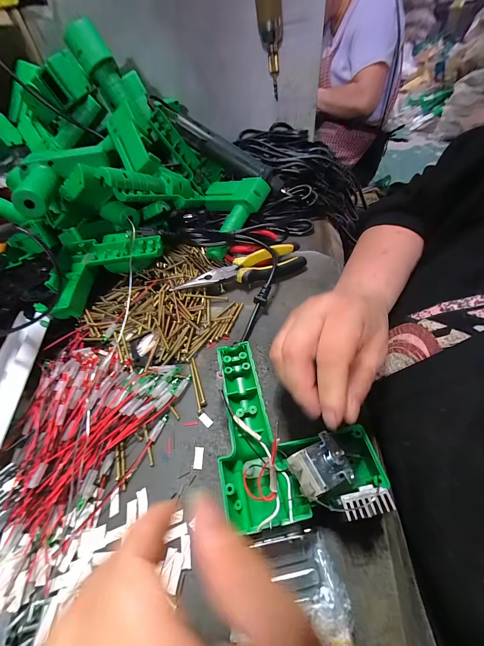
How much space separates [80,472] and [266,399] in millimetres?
173

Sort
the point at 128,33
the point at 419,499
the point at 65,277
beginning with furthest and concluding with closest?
the point at 128,33 → the point at 65,277 → the point at 419,499

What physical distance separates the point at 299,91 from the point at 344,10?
838 millimetres

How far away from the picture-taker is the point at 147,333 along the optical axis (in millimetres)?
322

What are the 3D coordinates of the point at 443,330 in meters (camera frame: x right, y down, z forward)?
(0.152, 0.005, 0.197)

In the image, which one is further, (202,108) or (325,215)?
(202,108)

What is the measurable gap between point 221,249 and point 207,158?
0.204m

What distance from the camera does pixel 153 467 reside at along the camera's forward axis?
0.230m

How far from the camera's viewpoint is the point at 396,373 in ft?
0.706

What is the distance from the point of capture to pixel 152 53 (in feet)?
1.853

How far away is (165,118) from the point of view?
42.5 cm

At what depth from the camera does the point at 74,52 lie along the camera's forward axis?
1.307 ft

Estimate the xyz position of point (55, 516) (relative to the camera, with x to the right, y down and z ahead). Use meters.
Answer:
(-0.149, 0.155, 0.208)

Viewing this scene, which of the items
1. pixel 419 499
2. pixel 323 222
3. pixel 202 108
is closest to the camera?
pixel 419 499

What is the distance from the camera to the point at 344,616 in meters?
0.144

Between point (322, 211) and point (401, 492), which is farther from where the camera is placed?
point (322, 211)

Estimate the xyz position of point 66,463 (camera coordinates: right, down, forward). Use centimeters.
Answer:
(-15.1, 12.0, 22.4)

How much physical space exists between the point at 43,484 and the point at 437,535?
0.954ft

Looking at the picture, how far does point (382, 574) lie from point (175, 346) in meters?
0.255

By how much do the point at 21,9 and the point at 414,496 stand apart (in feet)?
2.939

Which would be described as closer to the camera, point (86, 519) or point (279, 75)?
point (86, 519)

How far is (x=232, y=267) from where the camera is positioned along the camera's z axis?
0.368 metres

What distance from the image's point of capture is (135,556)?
88 millimetres
